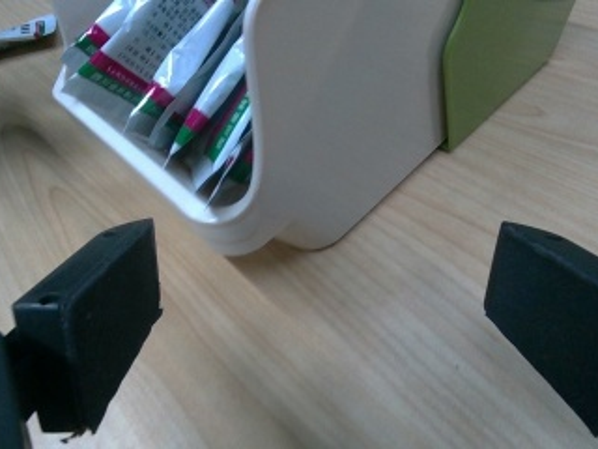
Could you estimate how far the white box at (335, 113) is from the camera? [millimeters] A rough figure will do. Tell me briefly.
Around 122 mm.
Depth reading at the point at (161, 201)? [millimeters] A rough figure will do. Tell me briefly.
Maybe 203 mm.
distance camera the point at (342, 186)
[millimeters] A rough figure will do. Answer in a sentence.
I'd say 151 mm.
Compute the norm of the vector from the white box at (335, 113) to the point at (124, 202). [millimeters] A rough figure will do. Answer in a sentence.
It's about 131 mm.
Report the depth value at the point at (425, 96). [millimeters] A rough figure will do. Answer in a sentence.
It's roughly 162 mm from the lens.
Give an estimate of the distance between the point at (161, 201) and the point at (342, 186). [millimeters] A rough figure will do. Tell me briefly.
Looks like 100 mm.
From the camera, how far is the point at (124, 202)? [millimeters] A rough figure will do. Tell me briefly.
Approximately 204 mm.
How far are the point at (305, 212) and the point at (524, 296) from each other? [millimeters] A rough figure will do. Tell me briefly.
75 mm
